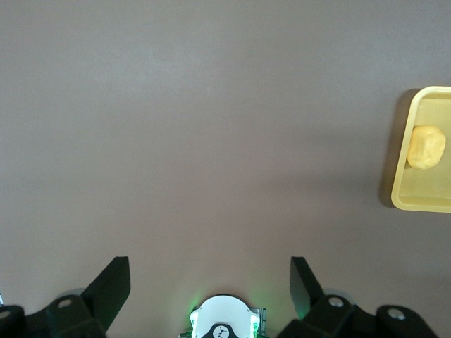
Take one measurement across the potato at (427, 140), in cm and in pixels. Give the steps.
True size ≈ 9.0 cm
Endpoints: (421, 169), (431, 125)
Size in the image = sqrt((431 - 421)^2 + (169 - 125)^2) = 45 px
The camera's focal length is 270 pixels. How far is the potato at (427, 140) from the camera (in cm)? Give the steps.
Distance = focal length * true size / size in the image = 270 * 9.0 / 45 = 54.0 cm
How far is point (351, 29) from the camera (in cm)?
53.7
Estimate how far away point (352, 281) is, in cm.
67.8
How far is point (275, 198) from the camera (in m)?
0.64
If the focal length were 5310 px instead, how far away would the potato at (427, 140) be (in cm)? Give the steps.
Distance = focal length * true size / size in the image = 5310 * 9.0 / 45 = 1062.0 cm
